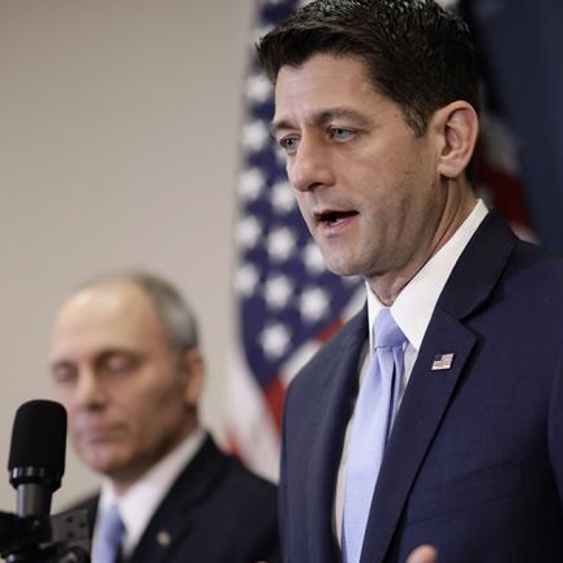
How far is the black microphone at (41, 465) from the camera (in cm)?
329.7
